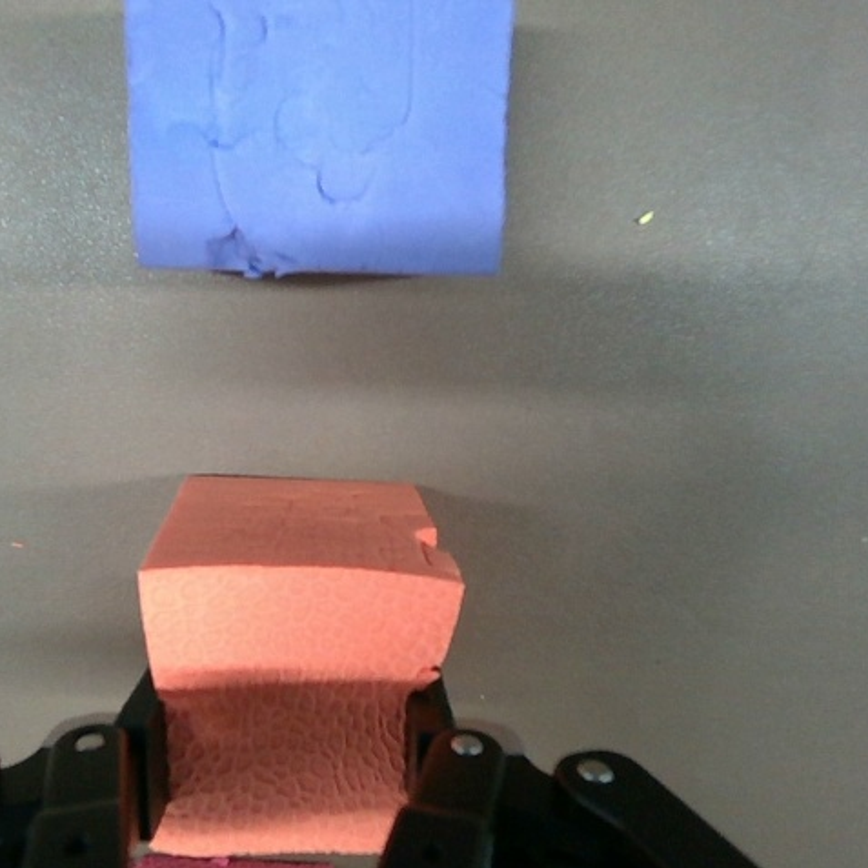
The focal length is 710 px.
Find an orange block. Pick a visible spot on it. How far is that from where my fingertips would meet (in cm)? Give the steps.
Where the fingertips would meet: pixel (296, 711), depth ≈ 16.4 cm
Orange block: pixel (301, 599), depth ≈ 12.9 cm
Ahead = object depth − fingertip depth = 12.9 − 16.4 = -3.5 cm
Right of the fingertips ≈ 0.3 cm
Down from the fingertips ≈ -3.4 cm
Total distance = √(ahead² + right² + down²) = √((-3.5)² + 0.3² + (-3.4)²) = 4.9 cm
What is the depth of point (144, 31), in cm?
10.9
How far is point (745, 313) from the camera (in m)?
0.178
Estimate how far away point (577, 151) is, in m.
0.169
